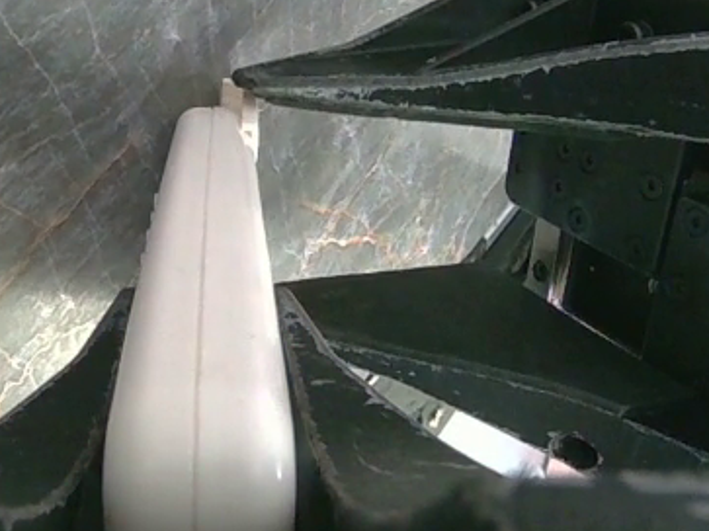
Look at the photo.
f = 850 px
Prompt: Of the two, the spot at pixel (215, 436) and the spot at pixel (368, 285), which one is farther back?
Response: the spot at pixel (368, 285)

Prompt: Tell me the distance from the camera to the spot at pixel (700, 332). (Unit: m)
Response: approx. 0.186 m

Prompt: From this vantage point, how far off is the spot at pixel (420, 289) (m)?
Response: approx. 0.213 m

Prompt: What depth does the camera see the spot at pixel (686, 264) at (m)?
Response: approx. 0.186 m

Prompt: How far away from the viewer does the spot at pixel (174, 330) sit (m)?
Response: approx. 0.083 m

